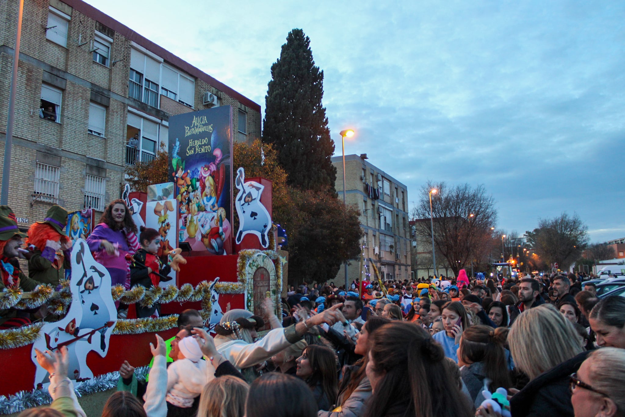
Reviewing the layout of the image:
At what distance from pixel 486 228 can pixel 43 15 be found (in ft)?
108

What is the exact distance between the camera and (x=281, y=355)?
167 inches

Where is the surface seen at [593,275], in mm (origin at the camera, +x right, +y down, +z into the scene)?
(24778, 5888, 39375)

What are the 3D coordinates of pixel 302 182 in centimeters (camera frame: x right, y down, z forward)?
(-63, -167, 2825)

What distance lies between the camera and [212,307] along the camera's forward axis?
353 inches

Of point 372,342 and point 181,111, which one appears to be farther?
point 181,111

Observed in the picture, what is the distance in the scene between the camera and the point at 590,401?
1.80 meters

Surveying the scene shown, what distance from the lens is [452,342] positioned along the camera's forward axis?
4.94 m

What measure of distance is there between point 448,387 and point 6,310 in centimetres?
525

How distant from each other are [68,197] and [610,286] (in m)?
19.4

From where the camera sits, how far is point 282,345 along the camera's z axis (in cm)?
305

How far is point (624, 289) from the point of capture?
10.5 meters

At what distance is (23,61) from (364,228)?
28018mm

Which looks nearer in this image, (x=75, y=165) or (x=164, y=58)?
(x=75, y=165)

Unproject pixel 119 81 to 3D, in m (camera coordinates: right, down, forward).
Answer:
(-9.12, -5.99, 21.03)

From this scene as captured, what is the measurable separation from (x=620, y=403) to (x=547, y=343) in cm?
106

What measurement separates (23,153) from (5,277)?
43.6ft

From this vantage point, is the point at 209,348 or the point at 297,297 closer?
the point at 209,348

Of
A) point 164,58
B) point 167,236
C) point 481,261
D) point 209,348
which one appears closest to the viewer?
point 209,348

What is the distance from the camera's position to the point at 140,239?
8086 mm

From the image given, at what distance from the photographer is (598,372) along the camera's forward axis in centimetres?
180

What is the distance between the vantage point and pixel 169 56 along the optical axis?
24.0 m

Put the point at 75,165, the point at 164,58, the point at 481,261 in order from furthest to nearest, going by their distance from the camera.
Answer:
the point at 481,261
the point at 164,58
the point at 75,165
